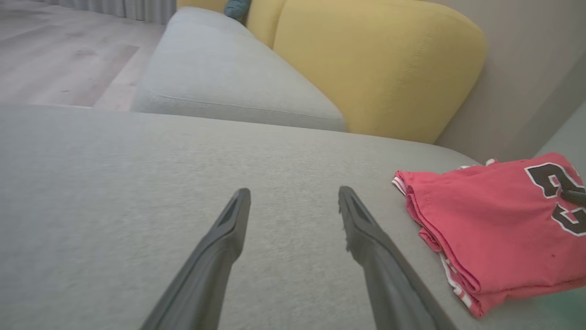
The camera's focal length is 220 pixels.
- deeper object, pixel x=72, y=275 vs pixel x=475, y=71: Pixel x=475, y=71
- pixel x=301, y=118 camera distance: 59.2 cm
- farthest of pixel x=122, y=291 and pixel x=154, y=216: Pixel x=154, y=216
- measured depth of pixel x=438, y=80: 59.2 cm
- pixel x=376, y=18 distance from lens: 64.6 cm
